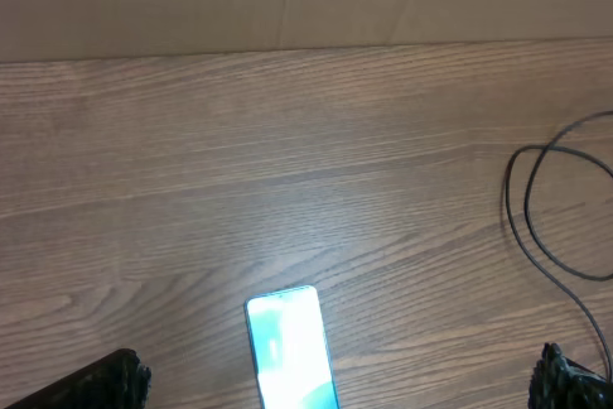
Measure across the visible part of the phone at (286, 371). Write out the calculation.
Physical span ~ 7.4 cm
Endpoints: (258, 377), (330, 363)
Span in pixels = sqrt((330 - 258)**2 + (377 - 363)**2) = 73 px
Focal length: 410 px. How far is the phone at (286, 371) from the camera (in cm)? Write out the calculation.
Distance = focal length * physical span / span in pixels = 410 * 7.4 / 73 = 41.6 cm
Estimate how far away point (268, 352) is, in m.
0.42
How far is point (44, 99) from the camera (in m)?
0.43
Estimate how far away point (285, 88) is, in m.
0.50
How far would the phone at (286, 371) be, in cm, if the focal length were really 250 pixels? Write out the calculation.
Distance = focal length * physical span / span in pixels = 250 * 7.4 / 73 = 25.3 cm
